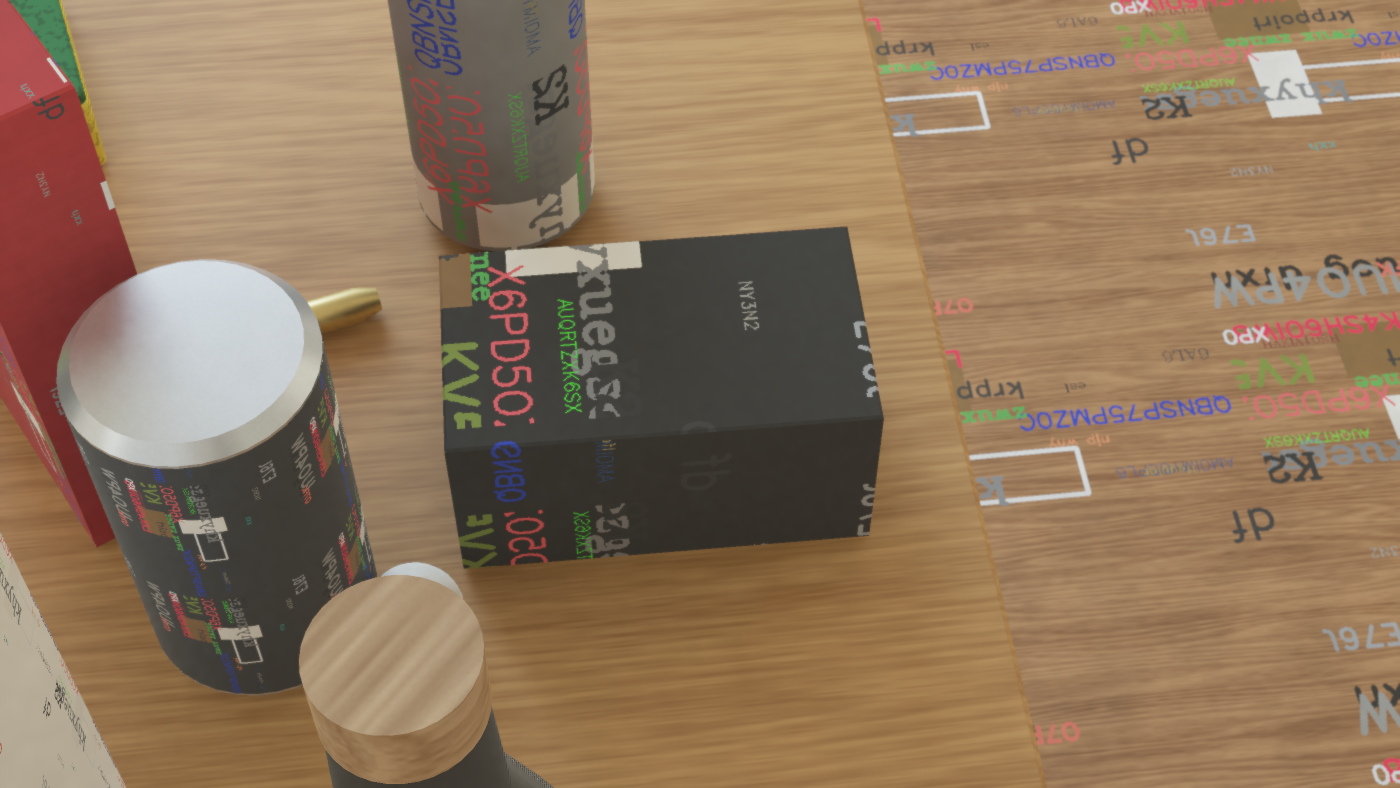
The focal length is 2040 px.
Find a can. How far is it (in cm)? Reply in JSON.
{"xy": [218, 464], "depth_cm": 49.5}
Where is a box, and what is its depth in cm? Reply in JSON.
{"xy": [657, 396], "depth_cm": 57.6}
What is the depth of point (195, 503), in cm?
50.5
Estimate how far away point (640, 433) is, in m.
0.568
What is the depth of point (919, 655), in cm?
59.6
